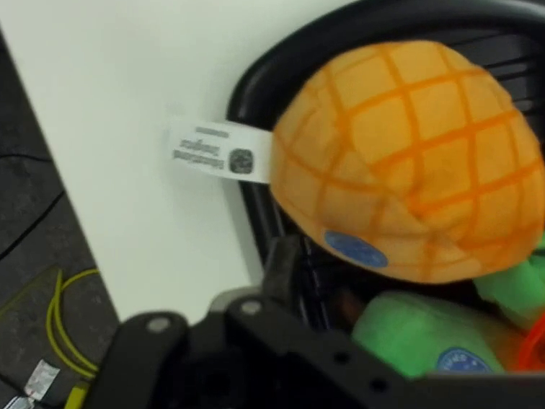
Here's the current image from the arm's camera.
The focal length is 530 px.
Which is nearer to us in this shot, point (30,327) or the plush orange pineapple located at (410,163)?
plush orange pineapple located at (410,163)
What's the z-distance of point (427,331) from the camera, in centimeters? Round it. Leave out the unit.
21
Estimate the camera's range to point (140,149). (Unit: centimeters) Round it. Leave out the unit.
24
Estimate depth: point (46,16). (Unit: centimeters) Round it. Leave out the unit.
23
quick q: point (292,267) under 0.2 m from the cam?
Yes
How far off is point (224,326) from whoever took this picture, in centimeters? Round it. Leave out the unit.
12
